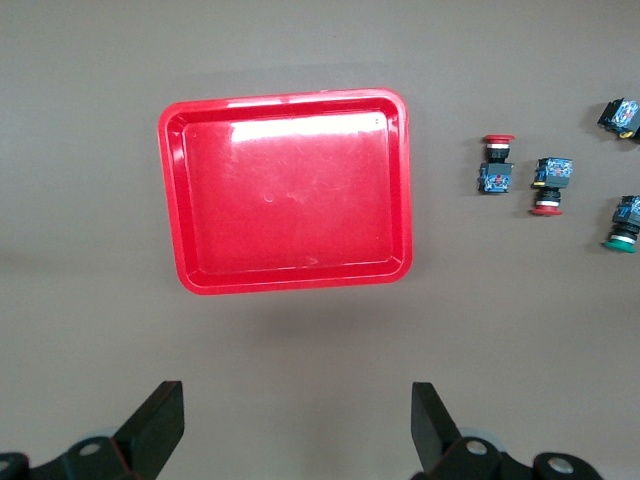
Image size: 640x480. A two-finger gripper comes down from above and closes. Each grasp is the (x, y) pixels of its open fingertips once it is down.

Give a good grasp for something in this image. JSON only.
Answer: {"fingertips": [[541, 216], [554, 154]]}

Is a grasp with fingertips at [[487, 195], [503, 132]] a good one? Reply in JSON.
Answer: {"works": true}

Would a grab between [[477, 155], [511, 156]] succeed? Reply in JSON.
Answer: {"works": true}

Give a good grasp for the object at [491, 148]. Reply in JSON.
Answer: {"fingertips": [[475, 162], [514, 162]]}

